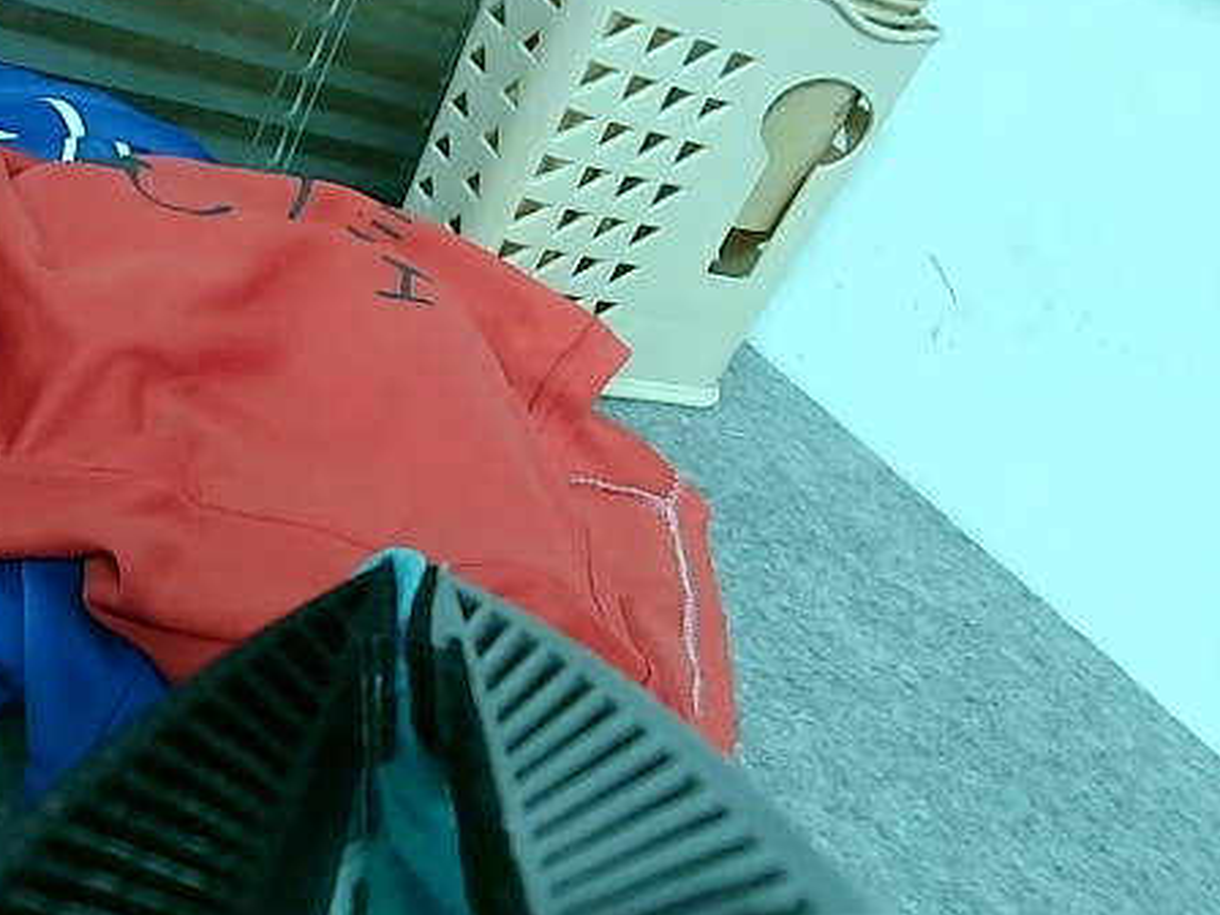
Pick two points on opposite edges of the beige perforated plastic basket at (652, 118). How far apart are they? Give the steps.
Physical span: about 15.0 cm
Edges: (457, 63), (807, 227)
Span in pixels = sqrt((807 - 457)^2 + (227 - 63)^2) = 387 px
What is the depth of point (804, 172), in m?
0.46
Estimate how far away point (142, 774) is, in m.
0.10
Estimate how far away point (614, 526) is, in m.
0.36
